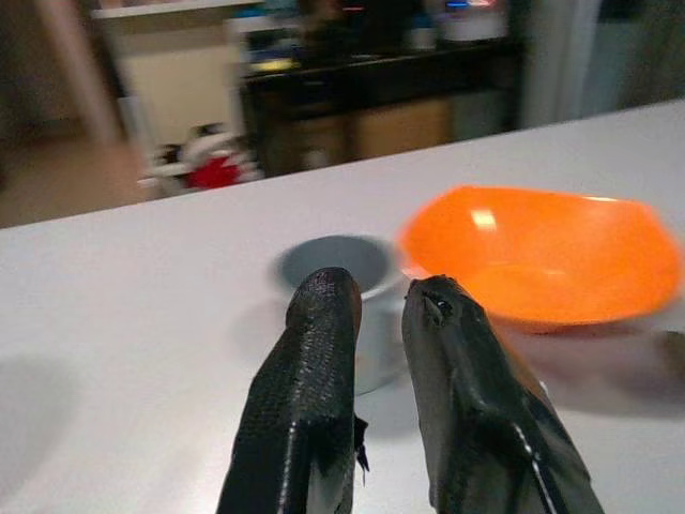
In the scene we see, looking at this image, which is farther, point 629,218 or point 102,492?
point 629,218

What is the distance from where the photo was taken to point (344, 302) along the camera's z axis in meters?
0.08

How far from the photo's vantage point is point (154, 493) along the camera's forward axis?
0.25 meters

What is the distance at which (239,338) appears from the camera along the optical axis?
0.35m

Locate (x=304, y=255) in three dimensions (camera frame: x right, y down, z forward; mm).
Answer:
(-30, -1, 316)

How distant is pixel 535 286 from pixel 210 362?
0.894ft

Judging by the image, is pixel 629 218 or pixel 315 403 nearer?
pixel 315 403

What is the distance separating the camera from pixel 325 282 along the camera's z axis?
85 millimetres

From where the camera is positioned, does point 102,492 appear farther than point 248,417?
Yes

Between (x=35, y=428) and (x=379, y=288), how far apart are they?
25.5cm

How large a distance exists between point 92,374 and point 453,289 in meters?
0.34

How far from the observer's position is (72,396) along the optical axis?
31.9 cm

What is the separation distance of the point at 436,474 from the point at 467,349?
0.072 ft

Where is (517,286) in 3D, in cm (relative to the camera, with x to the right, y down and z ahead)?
(14.6, 2.5, 37.0)

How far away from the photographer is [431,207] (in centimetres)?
39.1

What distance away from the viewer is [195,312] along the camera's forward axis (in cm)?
39.0

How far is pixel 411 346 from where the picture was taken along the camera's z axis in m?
0.09

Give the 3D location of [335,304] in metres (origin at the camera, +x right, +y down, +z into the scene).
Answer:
(-0.002, 0.008, 0.077)

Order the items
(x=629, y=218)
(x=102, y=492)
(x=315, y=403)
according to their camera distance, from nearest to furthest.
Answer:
1. (x=315, y=403)
2. (x=102, y=492)
3. (x=629, y=218)

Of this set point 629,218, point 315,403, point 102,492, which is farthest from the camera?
point 629,218

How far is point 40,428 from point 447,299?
332 mm

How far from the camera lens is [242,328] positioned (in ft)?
1.20

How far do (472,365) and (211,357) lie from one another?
308 millimetres
